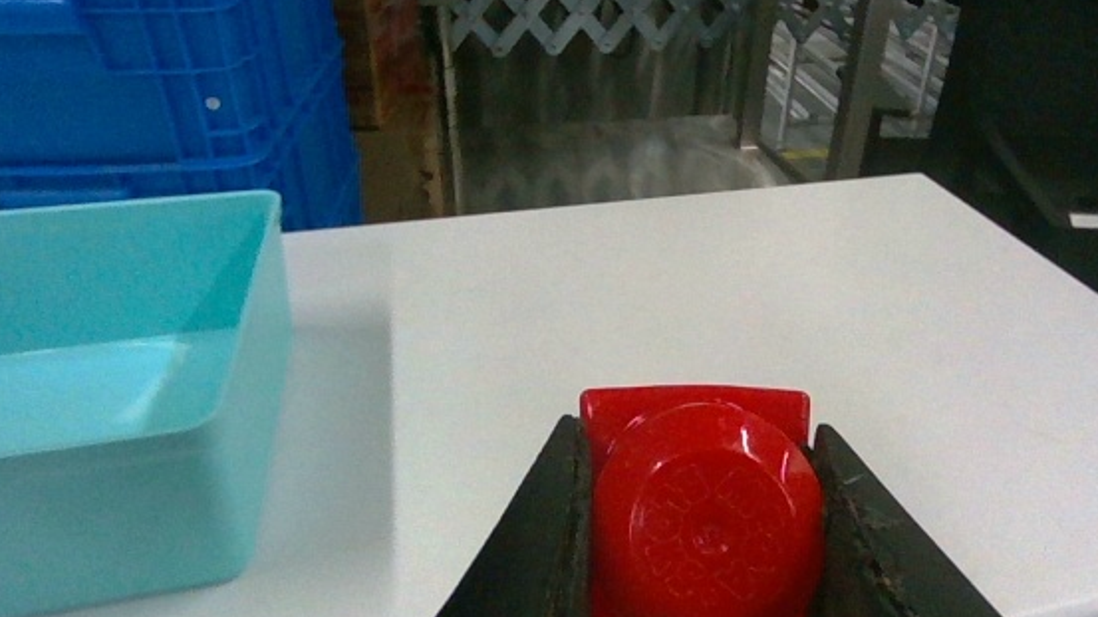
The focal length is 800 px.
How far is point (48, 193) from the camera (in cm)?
67.8
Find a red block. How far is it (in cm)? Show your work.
Location: (703, 524)
Edge pixels: (592, 526), (822, 514)
Span in the image = √((822 − 592)² + (526 − 514)²) = 230 px
Actual span ≈ 2.5 cm
Distance from the camera = focal length × actual span / span in the image = 800 × 2.5 / 230 = 8.7 cm
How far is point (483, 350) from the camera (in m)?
0.55
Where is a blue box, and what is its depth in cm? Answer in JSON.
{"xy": [108, 381], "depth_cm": 50.5}
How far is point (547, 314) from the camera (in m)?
0.59
